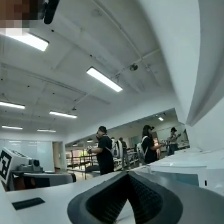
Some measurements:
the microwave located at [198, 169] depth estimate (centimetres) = 21
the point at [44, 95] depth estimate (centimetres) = 357
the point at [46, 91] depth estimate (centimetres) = 341
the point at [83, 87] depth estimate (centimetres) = 345
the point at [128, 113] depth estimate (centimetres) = 384
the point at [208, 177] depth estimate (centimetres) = 16
